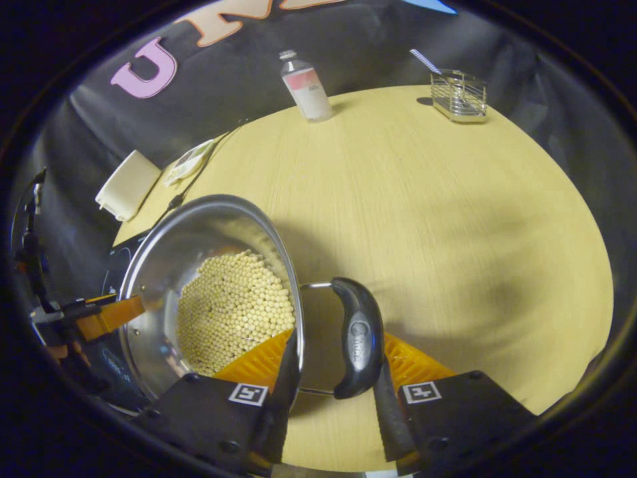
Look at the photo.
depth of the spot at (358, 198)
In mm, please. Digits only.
235
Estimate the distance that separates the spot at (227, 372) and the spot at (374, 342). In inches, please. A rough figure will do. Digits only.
3
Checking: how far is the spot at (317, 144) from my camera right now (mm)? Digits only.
326
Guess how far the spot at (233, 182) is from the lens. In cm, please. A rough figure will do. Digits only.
35
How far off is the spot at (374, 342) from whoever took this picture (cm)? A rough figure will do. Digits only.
9
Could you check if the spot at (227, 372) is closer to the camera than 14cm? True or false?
True.
